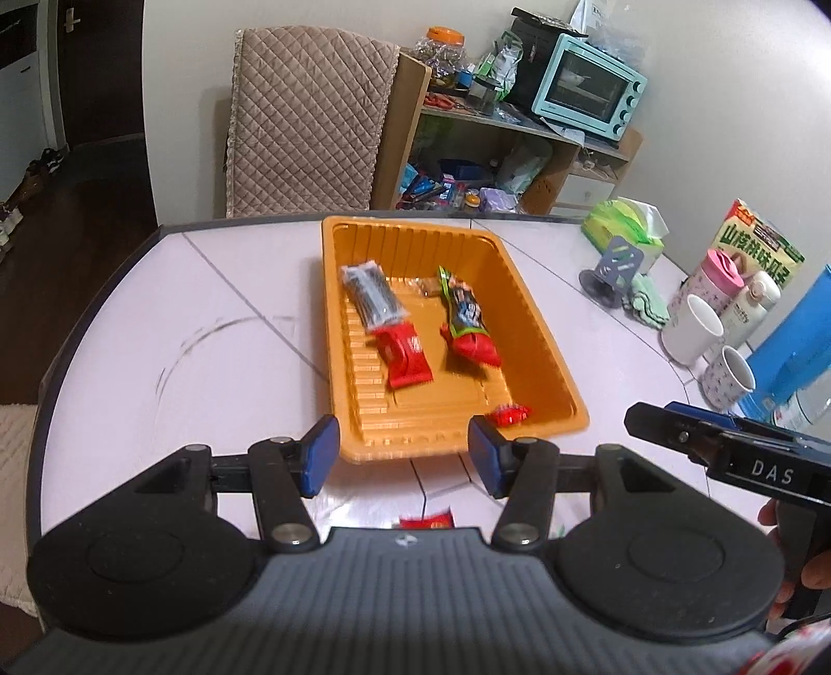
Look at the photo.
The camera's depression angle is 47 degrees.
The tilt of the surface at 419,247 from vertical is 14 degrees.
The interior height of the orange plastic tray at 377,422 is 65 mm.
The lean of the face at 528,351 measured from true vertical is 13 degrees.
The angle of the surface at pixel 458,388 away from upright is 90 degrees.
